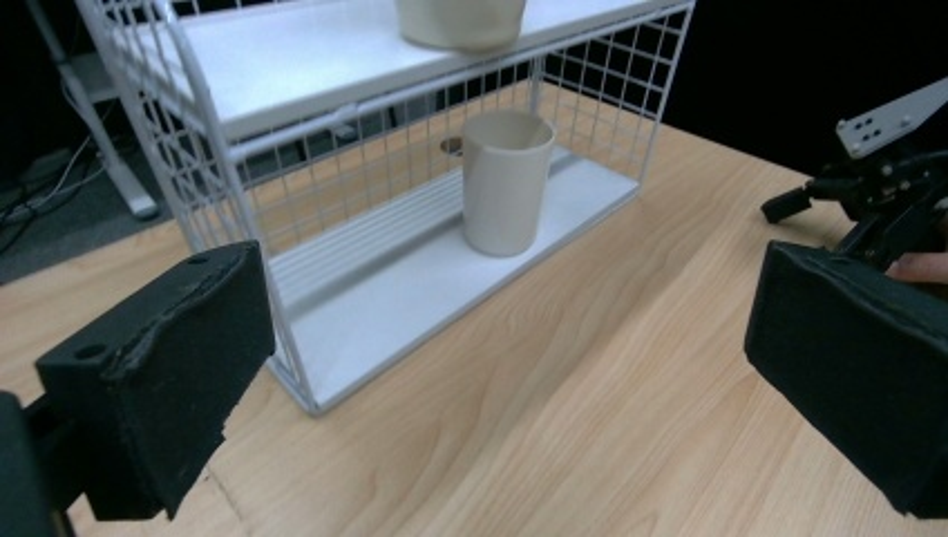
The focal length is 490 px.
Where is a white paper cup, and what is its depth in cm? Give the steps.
Pixel: (508, 137)
Endpoints: (508, 110), (508, 256)
Size in the image = 256 − 110 = 146 px
Actual size ≈ 11.9 cm
Distance from the camera = focal length × actual size ÷ size in the image = 490 × 11.9 ÷ 146 = 39.9 cm
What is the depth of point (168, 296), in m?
0.067
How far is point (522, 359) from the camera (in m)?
0.356
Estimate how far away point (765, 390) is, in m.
0.342
